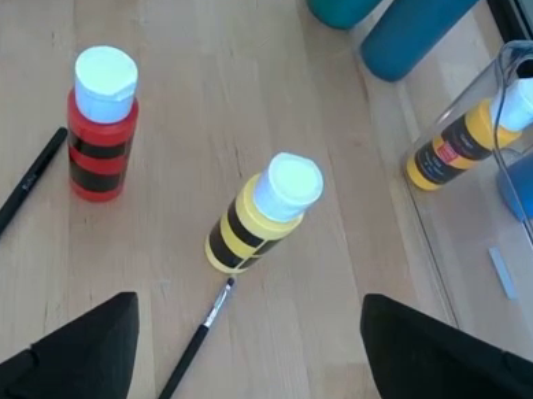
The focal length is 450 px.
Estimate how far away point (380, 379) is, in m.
0.097
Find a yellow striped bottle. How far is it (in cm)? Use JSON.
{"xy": [280, 192], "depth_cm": 19.8}
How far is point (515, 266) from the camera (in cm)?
35.1
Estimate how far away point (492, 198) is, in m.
0.372
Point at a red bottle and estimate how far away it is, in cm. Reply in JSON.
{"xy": [103, 104], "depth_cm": 19.5}
